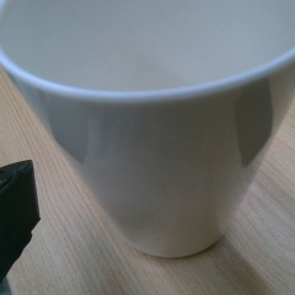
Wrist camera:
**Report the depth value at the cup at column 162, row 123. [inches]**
2.0 in from the camera.

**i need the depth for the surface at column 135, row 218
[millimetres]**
Looks like 89 mm.

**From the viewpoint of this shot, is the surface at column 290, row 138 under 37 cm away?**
yep

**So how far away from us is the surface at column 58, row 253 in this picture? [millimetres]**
About 126 mm.

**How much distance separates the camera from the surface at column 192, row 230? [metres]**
Somewhere near 0.097 m.

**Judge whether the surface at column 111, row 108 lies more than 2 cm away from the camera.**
yep

